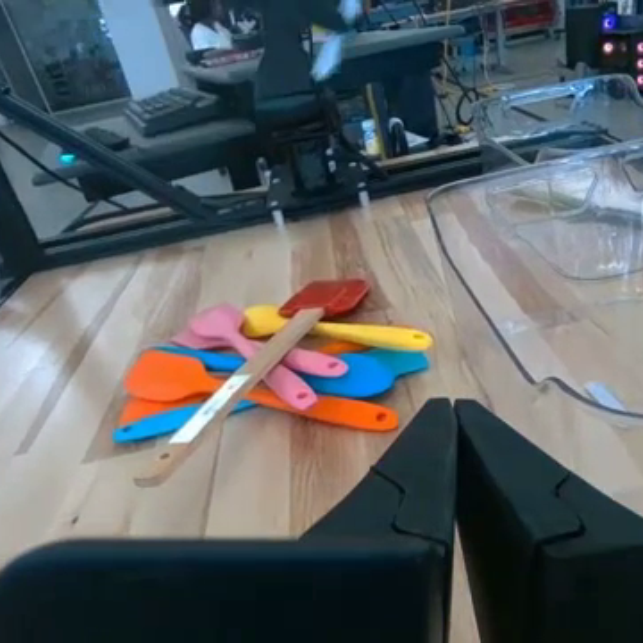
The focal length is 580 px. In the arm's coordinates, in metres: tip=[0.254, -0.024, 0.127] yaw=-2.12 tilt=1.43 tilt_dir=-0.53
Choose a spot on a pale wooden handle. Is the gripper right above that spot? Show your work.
Pale wooden handle: pixel (229, 397)
Spot straight below the gripper: below the picture
Error right in the picture ≈ -0.127 m
Error up in the picture ≈ 0.180 m
Picture right, in the arm's axes = (cos(yaw), sin(yaw)) = (cos(-2.12), sin(-2.12)) = (-0.522, -0.853)
Picture up, in the arm's axes = (-sin(yaw), cos(yaw)) = (0.853, -0.522)
Move = error right × picture right + error up × picture up = -0.127 × (-0.522, -0.853) + 0.180 × (0.853, -0.522) = (0.220, 0.014) m
Target = tip + move = (0.254, -0.024) + (0.220, 0.014) = (0.474, -0.010) m
Length of the move = √(0.220² + 0.014²) = 0.220 m
Lined up (within 0.02 m)? 0.220 ≥ 0.02, so no
